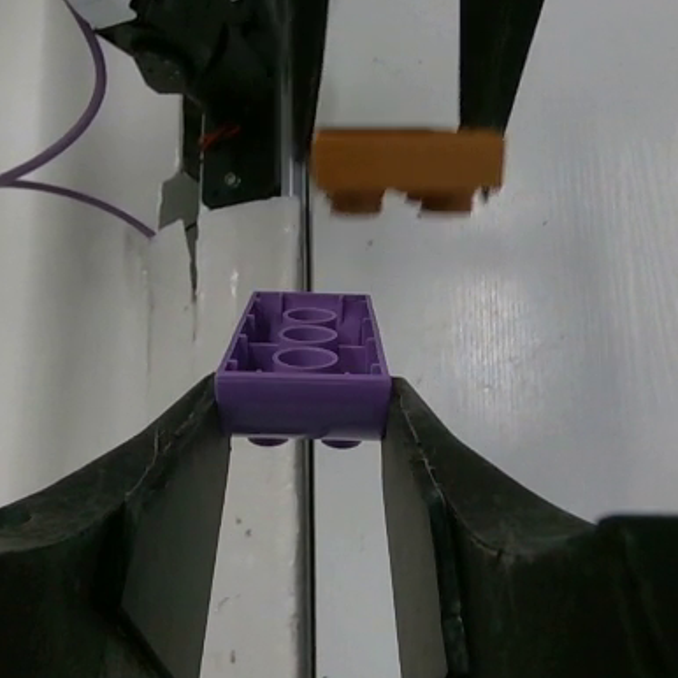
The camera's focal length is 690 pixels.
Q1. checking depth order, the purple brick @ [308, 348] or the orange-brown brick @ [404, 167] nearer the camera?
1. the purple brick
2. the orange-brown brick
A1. 2.

